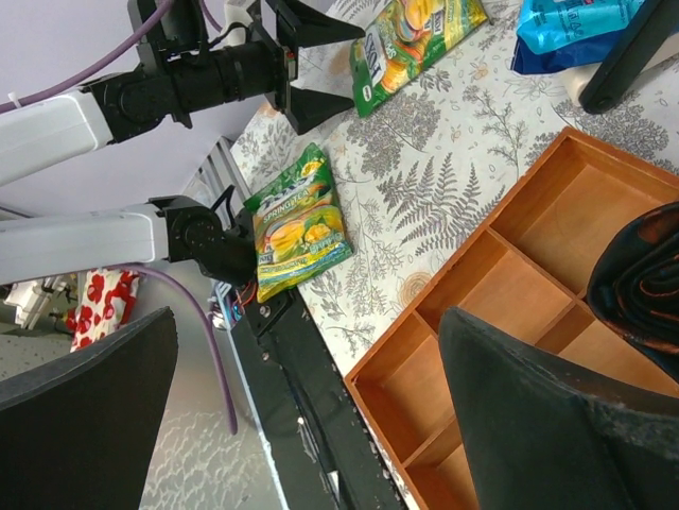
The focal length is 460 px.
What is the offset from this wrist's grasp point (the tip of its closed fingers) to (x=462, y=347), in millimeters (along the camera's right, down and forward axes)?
(44, 6, -20)

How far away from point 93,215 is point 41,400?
1.469 ft

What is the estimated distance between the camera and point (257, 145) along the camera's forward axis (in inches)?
28.12

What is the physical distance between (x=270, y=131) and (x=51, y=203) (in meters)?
0.408

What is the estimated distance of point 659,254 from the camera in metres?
0.266

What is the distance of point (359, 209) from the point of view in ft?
1.679

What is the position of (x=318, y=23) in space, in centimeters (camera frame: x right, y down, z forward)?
(-2.2, -23.7, 47.2)

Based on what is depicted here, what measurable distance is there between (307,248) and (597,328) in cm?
29.2

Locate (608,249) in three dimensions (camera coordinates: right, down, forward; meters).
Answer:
(0.152, -0.003, 0.268)

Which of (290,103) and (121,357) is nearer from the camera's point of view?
(121,357)

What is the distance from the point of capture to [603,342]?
0.313 meters

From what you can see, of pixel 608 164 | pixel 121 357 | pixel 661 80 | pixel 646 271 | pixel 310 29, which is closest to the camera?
pixel 121 357

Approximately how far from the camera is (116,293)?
2.682 feet

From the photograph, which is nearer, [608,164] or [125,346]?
[125,346]

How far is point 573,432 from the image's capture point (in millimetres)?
76

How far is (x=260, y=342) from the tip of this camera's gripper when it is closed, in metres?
0.421

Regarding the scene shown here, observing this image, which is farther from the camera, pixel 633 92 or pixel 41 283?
pixel 41 283

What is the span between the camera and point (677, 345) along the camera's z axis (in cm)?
23.8

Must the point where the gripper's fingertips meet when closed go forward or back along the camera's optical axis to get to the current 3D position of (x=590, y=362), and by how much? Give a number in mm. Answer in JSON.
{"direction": "forward", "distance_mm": 166}

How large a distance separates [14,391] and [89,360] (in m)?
0.017

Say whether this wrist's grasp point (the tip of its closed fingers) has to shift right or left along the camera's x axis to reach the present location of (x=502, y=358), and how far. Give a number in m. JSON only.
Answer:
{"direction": "right", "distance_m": 0.046}

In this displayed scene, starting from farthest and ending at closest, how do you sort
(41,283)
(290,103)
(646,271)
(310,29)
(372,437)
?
(41,283), (290,103), (310,29), (372,437), (646,271)

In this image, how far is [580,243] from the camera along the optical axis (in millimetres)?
342

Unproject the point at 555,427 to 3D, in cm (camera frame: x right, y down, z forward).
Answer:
(3.7, 3.0, 8.1)

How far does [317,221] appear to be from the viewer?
0.518 m

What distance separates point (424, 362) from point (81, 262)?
0.350 m

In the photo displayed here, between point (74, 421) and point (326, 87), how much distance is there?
607 millimetres
